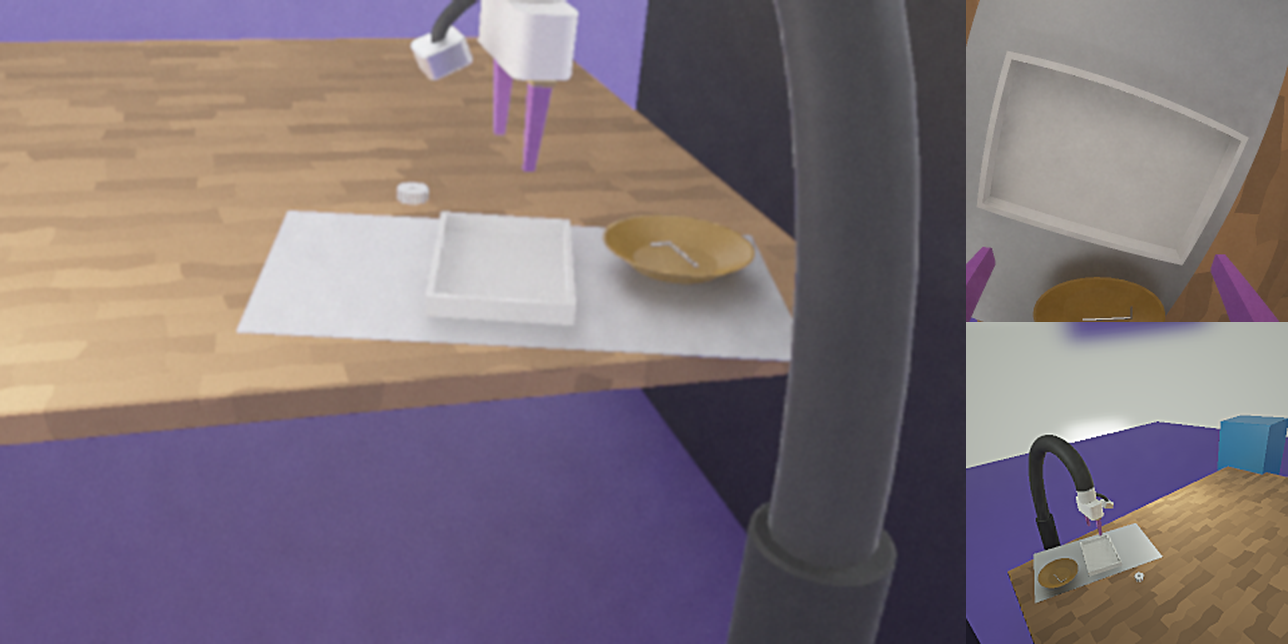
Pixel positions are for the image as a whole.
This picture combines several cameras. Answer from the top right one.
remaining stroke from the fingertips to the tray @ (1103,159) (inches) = 4.7
